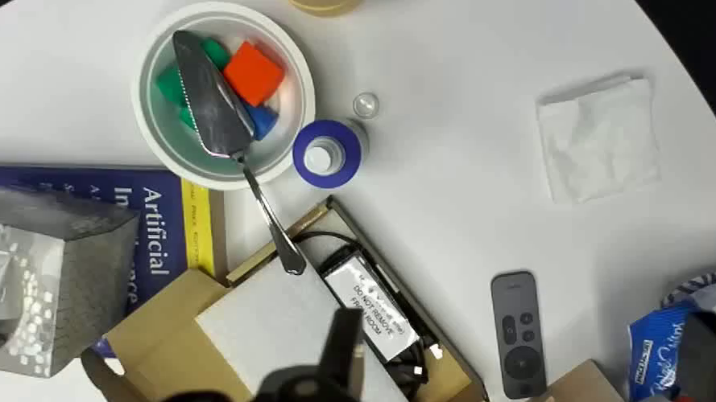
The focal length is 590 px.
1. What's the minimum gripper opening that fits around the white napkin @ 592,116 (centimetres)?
10.7 centimetres.
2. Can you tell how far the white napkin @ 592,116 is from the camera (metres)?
0.561 metres.
